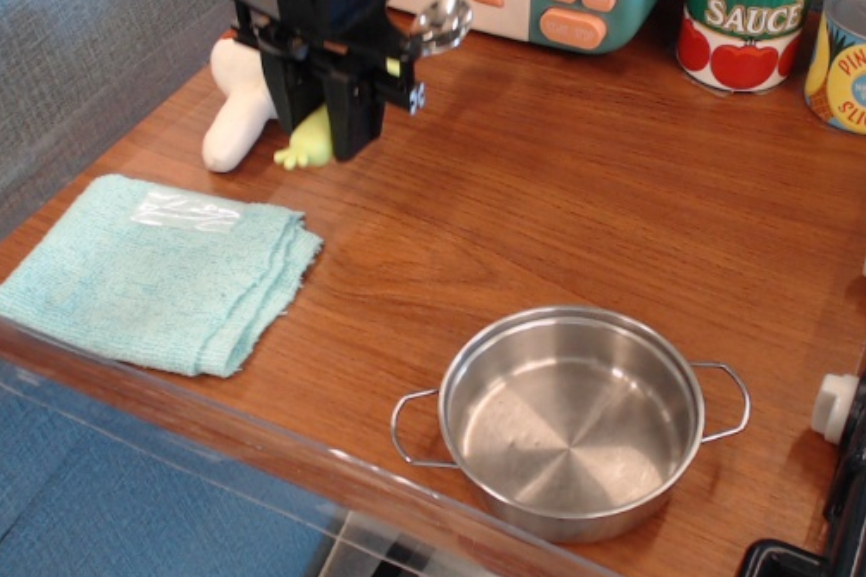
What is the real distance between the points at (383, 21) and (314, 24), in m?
0.030
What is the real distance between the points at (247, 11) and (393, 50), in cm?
8.7
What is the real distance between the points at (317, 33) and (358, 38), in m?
0.018
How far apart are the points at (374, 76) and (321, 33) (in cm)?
2.9
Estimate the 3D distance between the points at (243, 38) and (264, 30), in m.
0.012
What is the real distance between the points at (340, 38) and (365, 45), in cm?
1.3
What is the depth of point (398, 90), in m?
0.450
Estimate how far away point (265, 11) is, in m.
0.458
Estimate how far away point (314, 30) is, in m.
0.445
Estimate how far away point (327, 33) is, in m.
0.443
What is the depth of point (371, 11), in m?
0.458
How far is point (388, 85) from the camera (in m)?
0.451
